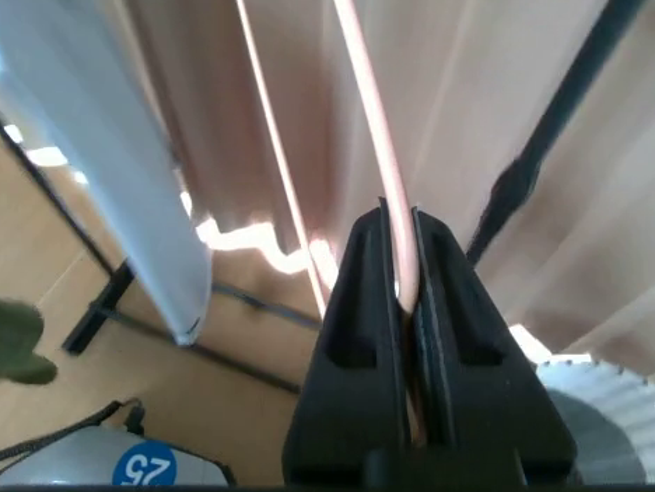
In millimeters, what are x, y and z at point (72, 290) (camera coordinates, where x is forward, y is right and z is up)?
(1150, -620, -110)

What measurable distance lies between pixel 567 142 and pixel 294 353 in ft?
2.438

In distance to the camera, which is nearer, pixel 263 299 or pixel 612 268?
pixel 612 268

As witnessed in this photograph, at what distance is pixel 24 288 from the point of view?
1.175 m

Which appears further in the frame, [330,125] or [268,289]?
[268,289]

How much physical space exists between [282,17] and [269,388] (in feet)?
2.528

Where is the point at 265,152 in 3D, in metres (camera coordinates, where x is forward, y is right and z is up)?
(0.876, -0.117, 0.178)

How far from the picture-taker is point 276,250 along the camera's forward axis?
1.173 metres

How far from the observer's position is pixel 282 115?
783mm

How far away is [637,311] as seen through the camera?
86.6 cm

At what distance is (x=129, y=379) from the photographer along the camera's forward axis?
1.061m

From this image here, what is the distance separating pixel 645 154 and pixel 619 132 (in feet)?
0.193

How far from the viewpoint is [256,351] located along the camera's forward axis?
3.554ft

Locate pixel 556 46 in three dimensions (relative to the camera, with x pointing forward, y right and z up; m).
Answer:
(0.496, 0.263, 0.229)

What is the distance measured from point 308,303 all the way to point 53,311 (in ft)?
1.990

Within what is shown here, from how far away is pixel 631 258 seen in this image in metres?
0.763

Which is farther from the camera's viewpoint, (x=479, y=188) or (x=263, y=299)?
(x=263, y=299)

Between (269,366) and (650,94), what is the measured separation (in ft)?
2.932

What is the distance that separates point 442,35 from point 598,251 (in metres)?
0.510

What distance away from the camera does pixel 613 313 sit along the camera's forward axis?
2.979ft

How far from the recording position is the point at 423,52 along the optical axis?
57.4 cm
